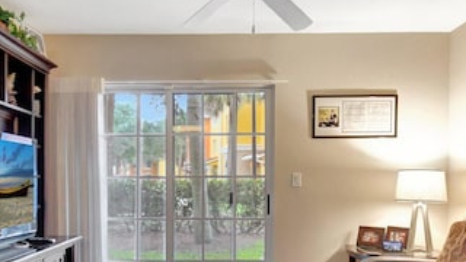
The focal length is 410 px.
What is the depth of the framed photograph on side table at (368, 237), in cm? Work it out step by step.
Endpoints: (356, 237), (384, 237)
Actual span ≈ 23.6 cm
Apparent span = 384 − 356 = 28 px
Distance = focal length × actual span ÷ apparent span = 410 × 23.6 ÷ 28 = 345.6 cm
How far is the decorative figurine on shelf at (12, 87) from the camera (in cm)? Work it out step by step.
Endpoints: (11, 72), (12, 104)
Actual span ≈ 23.9 cm
Apparent span = √((12 − 11)² + (104 − 72)²) = 32 px
Distance = focal length × actual span ÷ apparent span = 410 × 23.9 ÷ 32 = 306.2 cm
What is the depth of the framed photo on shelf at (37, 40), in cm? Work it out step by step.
Endpoints: (31, 27), (45, 56)
Actual span ≈ 27.7 cm
Apparent span = √((45 − 31)² + (56 − 27)²) = 32 px
Distance = focal length × actual span ÷ apparent span = 410 × 27.7 ÷ 32 = 354.9 cm
